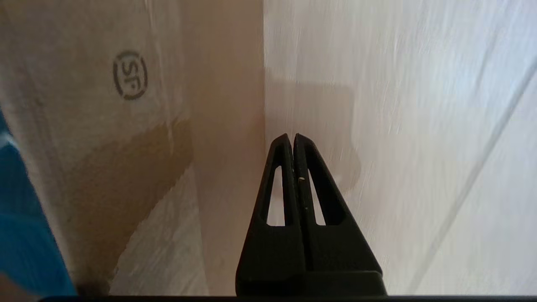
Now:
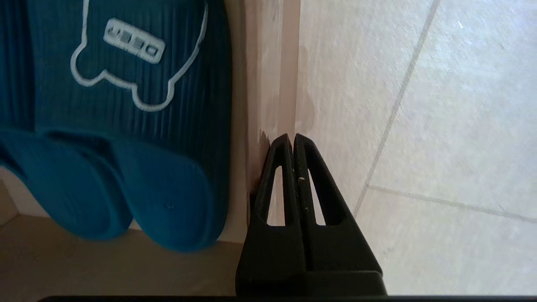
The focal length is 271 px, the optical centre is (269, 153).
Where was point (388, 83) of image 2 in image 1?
[426, 188]
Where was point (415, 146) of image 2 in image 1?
[455, 254]
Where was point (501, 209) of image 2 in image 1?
out of view
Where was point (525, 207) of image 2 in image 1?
out of view
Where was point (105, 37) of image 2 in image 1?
moved
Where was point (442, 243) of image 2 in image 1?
out of view
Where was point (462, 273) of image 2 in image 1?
out of view
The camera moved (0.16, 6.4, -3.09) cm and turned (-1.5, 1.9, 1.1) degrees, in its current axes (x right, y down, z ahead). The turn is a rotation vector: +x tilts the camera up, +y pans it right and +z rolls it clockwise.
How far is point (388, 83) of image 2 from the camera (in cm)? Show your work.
Same point in image 1: (426, 188)
Lens distortion: small
Corrected for the turn = (426, 188) rotated by (1.5, -1.9, -1.1) degrees = (414, 177)
Shift in y = 177 - 83 = 94 px
Pixels from centre = 177 - 153 = 24 px
Depth = (focal length × move down - pixels from centre × move ahead) / shift = (271 × 6.4 - 24 × (-3.09)) / 94 = (1734.4 - (-74.16)) / 94 = 1808.56 / 94 = 19.2 cm
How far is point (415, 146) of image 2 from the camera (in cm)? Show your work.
Same point in image 1: (455, 254)
Lens distortion: small
Corrected for the turn = (455, 254) rotated by (1.5, -1.9, -1.1) degrees = (442, 241)
Shift in y = 241 - 146 = 95 px
Pixels from centre = 241 - 153 = 88 px
Depth = (focal length × move down - pixels from centre × move ahead) / shift = (271 × 6.4 - 88 × (-3.09)) / 95 = (1734.4 - (-271.92)) / 95 = 2006.32 / 95 = 21.1 cm
